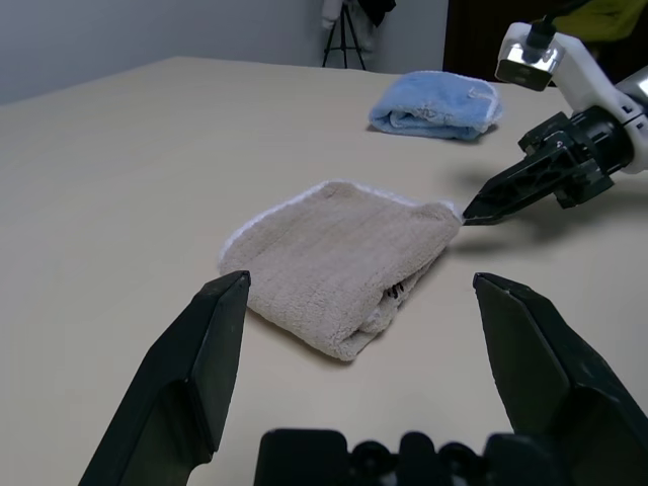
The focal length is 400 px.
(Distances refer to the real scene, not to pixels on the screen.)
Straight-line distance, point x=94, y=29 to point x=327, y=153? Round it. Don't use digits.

eighty-three centimetres

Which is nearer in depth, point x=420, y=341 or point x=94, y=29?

point x=420, y=341

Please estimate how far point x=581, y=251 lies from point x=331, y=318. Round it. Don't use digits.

twenty-two centimetres

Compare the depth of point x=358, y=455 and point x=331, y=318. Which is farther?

point x=331, y=318

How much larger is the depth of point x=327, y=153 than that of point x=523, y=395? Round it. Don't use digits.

forty-two centimetres

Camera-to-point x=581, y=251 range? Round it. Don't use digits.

thirty-two centimetres

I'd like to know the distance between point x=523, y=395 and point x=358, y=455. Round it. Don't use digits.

five centimetres

